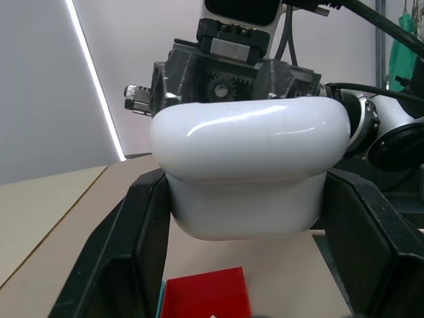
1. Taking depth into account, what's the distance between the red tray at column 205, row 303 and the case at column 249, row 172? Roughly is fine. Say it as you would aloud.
twenty-two centimetres
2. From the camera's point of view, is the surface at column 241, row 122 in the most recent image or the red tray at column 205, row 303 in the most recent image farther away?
the red tray at column 205, row 303 in the most recent image
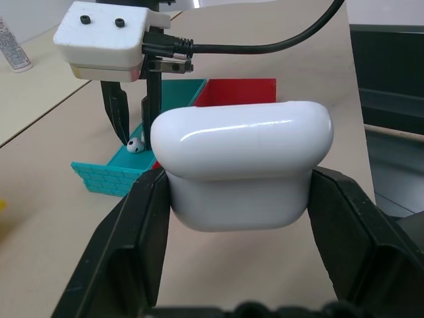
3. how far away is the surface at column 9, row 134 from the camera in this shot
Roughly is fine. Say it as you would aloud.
thirty-one centimetres
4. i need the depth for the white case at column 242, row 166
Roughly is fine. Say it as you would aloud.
seven centimetres
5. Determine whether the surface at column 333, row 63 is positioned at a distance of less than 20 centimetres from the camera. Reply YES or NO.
NO
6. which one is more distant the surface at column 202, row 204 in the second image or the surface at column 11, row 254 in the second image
the surface at column 11, row 254 in the second image
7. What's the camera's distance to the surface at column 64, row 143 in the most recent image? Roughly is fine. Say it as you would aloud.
twenty-eight centimetres
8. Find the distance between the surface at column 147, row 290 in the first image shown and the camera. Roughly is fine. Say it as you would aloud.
seven centimetres
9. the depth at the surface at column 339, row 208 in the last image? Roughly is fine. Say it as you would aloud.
seven centimetres
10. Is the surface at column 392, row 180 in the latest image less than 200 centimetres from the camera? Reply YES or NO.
YES
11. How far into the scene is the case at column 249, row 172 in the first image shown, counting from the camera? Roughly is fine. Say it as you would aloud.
seven centimetres
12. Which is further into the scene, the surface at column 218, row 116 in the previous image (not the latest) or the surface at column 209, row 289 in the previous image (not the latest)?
the surface at column 209, row 289 in the previous image (not the latest)
